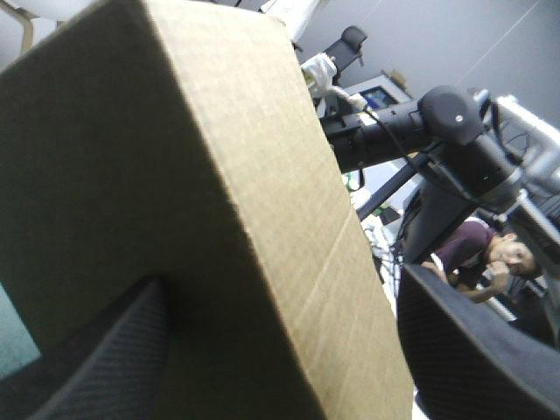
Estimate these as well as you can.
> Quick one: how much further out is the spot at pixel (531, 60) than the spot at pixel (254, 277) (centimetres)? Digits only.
213.1
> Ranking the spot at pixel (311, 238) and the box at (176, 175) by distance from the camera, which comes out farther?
spot at pixel (311, 238)
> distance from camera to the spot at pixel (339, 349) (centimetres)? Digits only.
14.0
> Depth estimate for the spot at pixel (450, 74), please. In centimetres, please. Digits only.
236.6
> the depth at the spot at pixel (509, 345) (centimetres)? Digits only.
7.7
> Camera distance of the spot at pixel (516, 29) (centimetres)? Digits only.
223.7
